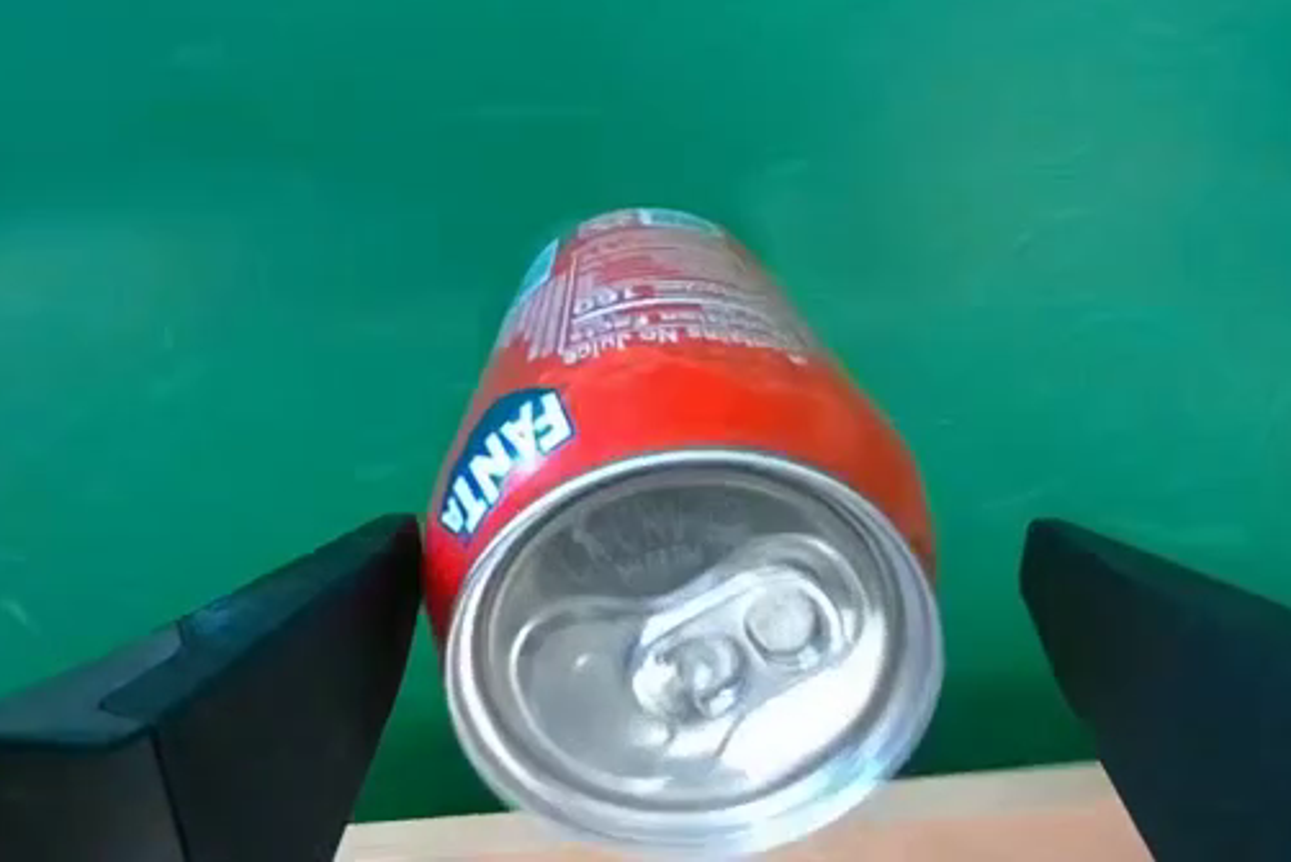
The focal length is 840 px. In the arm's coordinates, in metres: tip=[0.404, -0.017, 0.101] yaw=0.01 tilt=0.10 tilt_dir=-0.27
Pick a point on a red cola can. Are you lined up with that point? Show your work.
Red cola can: at (685, 616)
Going straight down, the gripper lands at: (727, 552)
Gap right in the image ~ -0.008 m
Gap up in the image ~ 0.002 m
Image right, in the arm's axes = (cos(yaw), sin(yaw)) = (cos(0.01), sin(0.01)) = (1.000, 0.010)
Image up, in the arm's axes = (-sin(yaw), cos(yaw)) = (-0.010, 1.000)
Move = gap right * image right + gap up * image up = -0.008 * (1.000, 0.010) + 0.002 * (-0.010, 1.000) = (-0.008, 0.002) m
New position = tip + move = (0.404, -0.017) + (-0.008, 0.002) = (0.396, -0.015) m
Length of the move = sqrt((-0.008)**2 + 0.002**2) = 0.008 m
Lined up (within 0.02 m)? 0.008 < 0.02, so yes
